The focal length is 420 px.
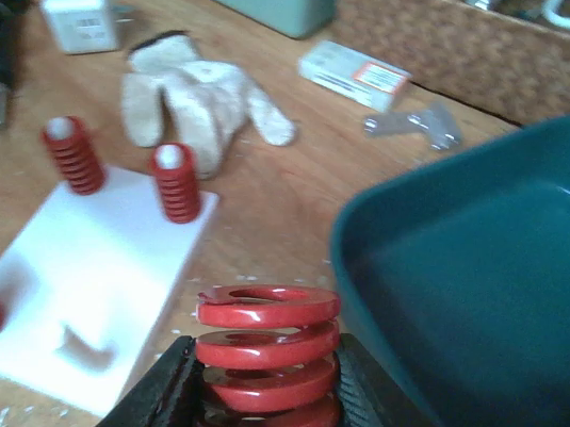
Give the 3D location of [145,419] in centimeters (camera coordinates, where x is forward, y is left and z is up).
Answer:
(5.8, 2.0, -2.9)

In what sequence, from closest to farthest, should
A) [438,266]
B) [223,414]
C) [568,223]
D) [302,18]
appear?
[223,414] → [438,266] → [568,223] → [302,18]

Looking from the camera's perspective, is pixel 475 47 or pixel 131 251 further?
pixel 475 47

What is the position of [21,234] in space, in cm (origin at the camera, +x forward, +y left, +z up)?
(27.9, 18.4, -1.5)

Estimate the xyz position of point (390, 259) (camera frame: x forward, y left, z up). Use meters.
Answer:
(0.294, -0.074, -0.032)

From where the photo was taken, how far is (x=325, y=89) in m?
0.41

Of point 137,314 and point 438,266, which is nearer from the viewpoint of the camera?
point 137,314

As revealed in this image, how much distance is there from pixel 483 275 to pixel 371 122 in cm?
15.8

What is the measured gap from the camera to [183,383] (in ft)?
0.23

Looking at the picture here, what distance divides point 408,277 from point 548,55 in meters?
0.20

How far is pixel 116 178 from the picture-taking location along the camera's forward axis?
0.31m

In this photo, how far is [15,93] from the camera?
38.7 centimetres

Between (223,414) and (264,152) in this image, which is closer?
(223,414)

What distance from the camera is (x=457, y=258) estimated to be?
29.7 centimetres

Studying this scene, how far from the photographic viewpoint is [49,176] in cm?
32.8

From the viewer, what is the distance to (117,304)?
254 mm

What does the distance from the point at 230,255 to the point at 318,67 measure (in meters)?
0.21

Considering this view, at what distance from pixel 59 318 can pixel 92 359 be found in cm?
5.1

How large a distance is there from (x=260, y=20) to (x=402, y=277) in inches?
12.89

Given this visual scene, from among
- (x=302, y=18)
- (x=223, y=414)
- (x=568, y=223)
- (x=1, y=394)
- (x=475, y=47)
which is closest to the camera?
(x=223, y=414)

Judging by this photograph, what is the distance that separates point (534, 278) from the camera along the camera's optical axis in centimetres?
29.0

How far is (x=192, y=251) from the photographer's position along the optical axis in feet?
0.92

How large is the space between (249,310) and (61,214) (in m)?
0.27
